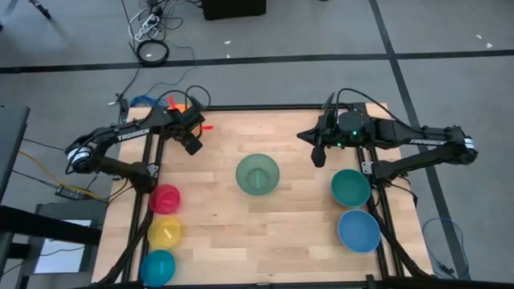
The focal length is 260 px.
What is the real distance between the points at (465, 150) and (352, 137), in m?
0.306
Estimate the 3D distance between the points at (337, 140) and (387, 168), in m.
0.303
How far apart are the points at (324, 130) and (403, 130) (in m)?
0.204
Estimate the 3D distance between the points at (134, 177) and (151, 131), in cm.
22.3
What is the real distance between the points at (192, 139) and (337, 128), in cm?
53.7
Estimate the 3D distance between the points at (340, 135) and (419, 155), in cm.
31.1
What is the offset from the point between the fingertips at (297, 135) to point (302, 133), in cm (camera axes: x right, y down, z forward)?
1.3, -0.4, -1.5
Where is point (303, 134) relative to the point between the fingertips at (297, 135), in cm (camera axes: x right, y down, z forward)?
1.5, -0.2, -1.9
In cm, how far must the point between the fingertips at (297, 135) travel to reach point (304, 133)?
2.7
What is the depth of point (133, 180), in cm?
89.3
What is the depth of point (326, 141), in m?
0.744
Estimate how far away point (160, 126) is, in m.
0.768
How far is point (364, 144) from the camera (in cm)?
69.8
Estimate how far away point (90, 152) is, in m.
0.700
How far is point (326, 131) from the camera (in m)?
0.687
